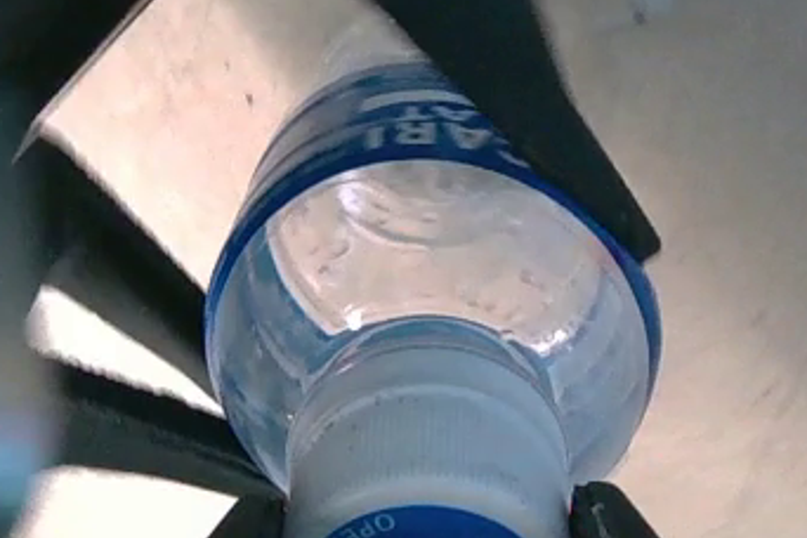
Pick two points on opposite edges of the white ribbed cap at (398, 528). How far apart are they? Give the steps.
Actual size ≈ 2.7 cm
Endpoints: (286, 528), (567, 528)
Size in the image = 567 − 286 = 281 px
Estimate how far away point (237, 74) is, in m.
0.257
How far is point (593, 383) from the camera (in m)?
0.122
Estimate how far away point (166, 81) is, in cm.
25.8
